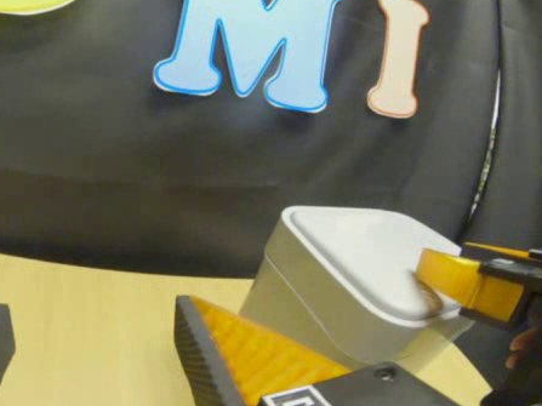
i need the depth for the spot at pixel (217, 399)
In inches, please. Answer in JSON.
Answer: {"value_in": 4.0}
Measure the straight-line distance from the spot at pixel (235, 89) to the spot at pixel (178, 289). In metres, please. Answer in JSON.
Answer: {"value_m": 0.423}
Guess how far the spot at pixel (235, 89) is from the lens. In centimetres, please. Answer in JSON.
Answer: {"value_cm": 68.8}
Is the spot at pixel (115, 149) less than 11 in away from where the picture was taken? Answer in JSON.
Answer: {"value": false}
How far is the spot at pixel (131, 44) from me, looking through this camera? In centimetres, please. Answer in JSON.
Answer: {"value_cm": 55.6}
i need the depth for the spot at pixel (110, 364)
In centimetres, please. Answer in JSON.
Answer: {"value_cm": 45.5}
